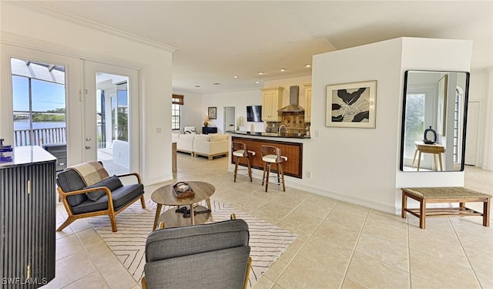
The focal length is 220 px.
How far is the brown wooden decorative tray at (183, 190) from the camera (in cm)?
253.9
